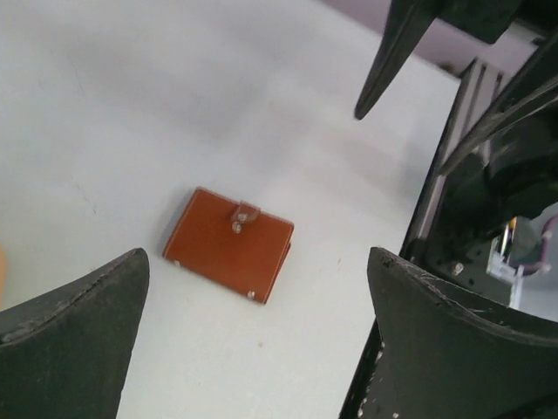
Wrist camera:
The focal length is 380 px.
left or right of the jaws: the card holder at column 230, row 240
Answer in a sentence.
Relative to the end effector, the card holder at column 230, row 240 falls on the left.
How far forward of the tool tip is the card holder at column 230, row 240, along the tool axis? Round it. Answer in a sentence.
In the pointing direction, the distance still to close between the jaws and the card holder at column 230, row 240 is 5 in.
